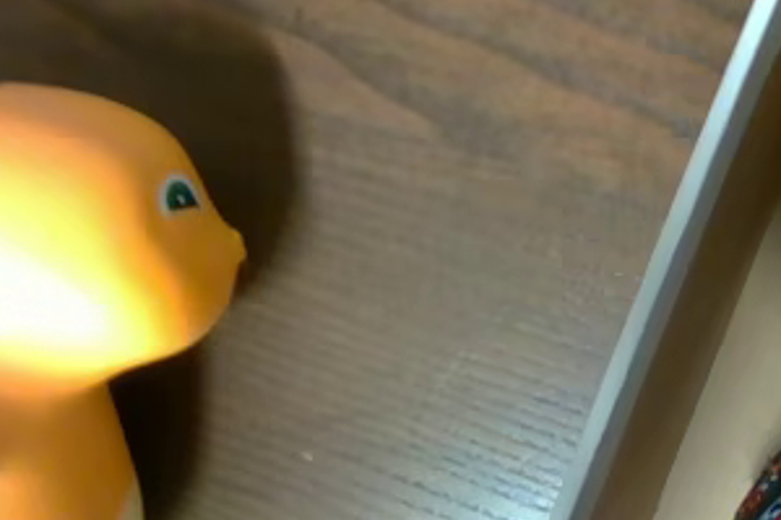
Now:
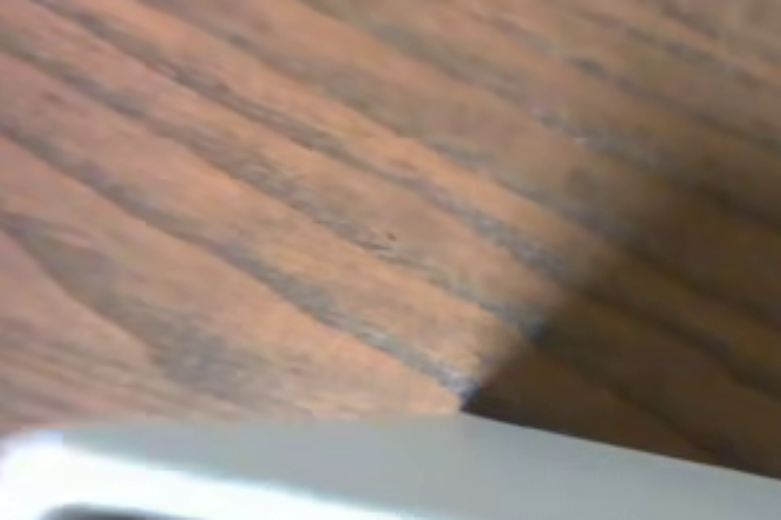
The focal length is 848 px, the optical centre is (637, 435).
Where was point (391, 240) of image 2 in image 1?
[613, 14]
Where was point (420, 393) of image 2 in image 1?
[646, 135]
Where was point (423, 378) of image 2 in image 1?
[647, 123]
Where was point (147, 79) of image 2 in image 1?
out of view
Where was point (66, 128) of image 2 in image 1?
out of view
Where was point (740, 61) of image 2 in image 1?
out of view
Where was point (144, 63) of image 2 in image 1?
out of view
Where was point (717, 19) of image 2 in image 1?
out of view
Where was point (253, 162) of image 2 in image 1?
out of view
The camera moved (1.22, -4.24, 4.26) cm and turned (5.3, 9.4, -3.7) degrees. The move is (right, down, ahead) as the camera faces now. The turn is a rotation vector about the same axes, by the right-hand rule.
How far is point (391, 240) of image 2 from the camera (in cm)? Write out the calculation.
Match in image 1: (613, 14)
Lens distortion: small
With the camera's turn undone = (613, 14) rotated by (-5.3, -9.4, 3.7) degrees = (500, 97)
Shift in y = 97 - 240 = -143 px
Pixels from centre = 97 - 435 = -338 px
Depth = (focal length * move down - pixels from centre * move ahead) / shift = (848 * (-4.24) - (-338) * 4.26) / (-143) = (-3595.52 - (-1439.88)) / (-143) = -2155.64 / (-143) = 15.1 cm
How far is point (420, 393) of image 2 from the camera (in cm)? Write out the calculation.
Match in image 1: (646, 135)
Lens distortion: small
With the camera's turn undone = (646, 135) rotated by (-5.3, -9.4, 3.7) degrees = (524, 215)
Shift in y = 215 - 393 = -178 px
Pixels from centre = 215 - 435 = -220 px
Depth = (focal length * move down - pixels from centre * move ahead) / shift = (848 * (-4.24) - (-220) * 4.26) / (-178) = (-3595.52 - (-937.2)) / (-178) = -2658.32 / (-178) = 14.9 cm
